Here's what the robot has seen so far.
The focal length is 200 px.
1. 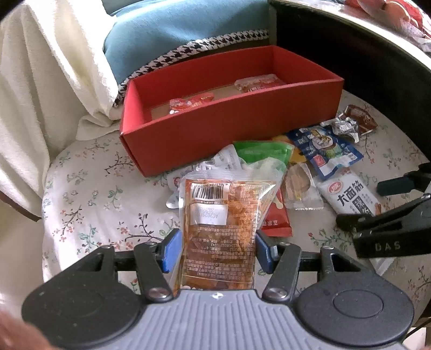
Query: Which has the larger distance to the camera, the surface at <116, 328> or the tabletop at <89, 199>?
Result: Measured from the camera, the farther of the surface at <116, 328> and the tabletop at <89, 199> is the tabletop at <89, 199>.
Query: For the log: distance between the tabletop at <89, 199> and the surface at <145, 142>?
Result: The 3D distance between the tabletop at <89, 199> and the surface at <145, 142> comes to 0.126 metres.
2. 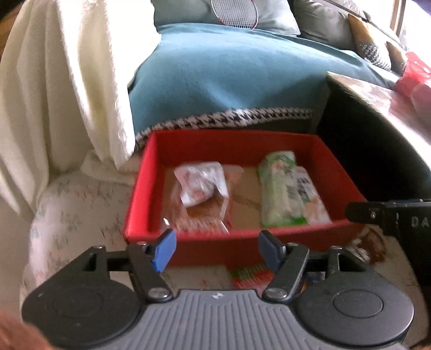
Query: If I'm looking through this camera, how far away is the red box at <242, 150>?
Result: The red box at <242, 150> lies at roughly 0.322 metres from the camera.
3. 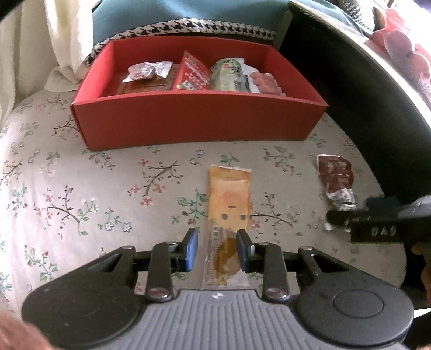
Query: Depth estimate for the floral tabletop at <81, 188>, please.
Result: In camera coordinates, the floral tabletop at <81, 188> has a depth of 0.174 metres.
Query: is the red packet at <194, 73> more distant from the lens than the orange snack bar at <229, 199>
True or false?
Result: True.
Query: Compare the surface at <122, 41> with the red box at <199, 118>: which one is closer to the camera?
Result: In the comparison between the surface at <122, 41> and the red box at <199, 118>, the closer to the camera is the red box at <199, 118>.
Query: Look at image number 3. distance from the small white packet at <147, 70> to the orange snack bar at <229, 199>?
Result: The small white packet at <147, 70> and the orange snack bar at <229, 199> are 0.180 metres apart.
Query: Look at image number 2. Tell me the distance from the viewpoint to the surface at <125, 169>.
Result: Relative to the camera, the surface at <125, 169> sits at a depth of 0.285 metres.
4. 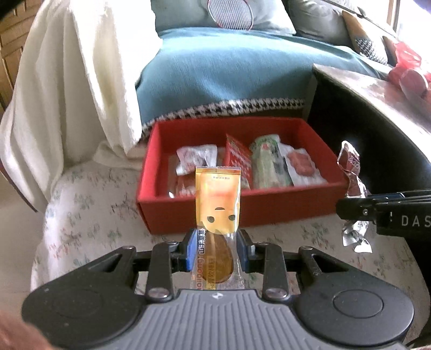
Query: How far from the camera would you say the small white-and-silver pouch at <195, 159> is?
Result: Along the camera's viewing axis, the small white-and-silver pouch at <195, 159> is 0.289 metres out.
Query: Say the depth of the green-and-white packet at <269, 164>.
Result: As far as I can tell, the green-and-white packet at <269, 164> is 0.311 metres from the camera.
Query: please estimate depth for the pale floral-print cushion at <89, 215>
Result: Seen from the camera, the pale floral-print cushion at <89, 215> lies at a depth of 0.264 metres.
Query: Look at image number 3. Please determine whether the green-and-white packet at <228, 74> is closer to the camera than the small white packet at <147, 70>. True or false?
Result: False.
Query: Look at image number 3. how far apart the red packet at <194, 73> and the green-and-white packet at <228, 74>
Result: distance from the red packet at <194, 73> to the green-and-white packet at <228, 74> is roughly 0.054 metres
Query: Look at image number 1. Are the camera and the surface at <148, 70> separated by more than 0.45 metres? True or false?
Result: False.
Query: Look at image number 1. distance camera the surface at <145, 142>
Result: The camera sees the surface at <145, 142> at a depth of 0.195 metres.
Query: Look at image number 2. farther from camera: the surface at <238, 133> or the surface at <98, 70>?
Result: Out of the surface at <238, 133> and the surface at <98, 70>, the one further from the camera is the surface at <238, 133>.
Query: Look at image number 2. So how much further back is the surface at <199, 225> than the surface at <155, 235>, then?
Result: Taking the surface at <155, 235> as the reference, the surface at <199, 225> is farther away by 0.052 metres.
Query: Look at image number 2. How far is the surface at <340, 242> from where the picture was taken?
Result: Relative to the camera, the surface at <340, 242> sits at a depth of 0.220 metres.
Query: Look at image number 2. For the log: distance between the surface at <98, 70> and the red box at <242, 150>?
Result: The direct distance between the surface at <98, 70> and the red box at <242, 150> works out to 0.246 metres.
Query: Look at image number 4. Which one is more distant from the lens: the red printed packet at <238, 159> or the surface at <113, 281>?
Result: Of the red printed packet at <238, 159> and the surface at <113, 281>, the more remote from the camera is the red printed packet at <238, 159>.
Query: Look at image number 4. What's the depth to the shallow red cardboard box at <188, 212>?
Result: The shallow red cardboard box at <188, 212> is at a depth of 0.221 metres.
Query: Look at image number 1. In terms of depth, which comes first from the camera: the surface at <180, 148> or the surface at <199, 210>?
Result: Between the surface at <199, 210> and the surface at <180, 148>, the nearer to the camera turns out to be the surface at <199, 210>.
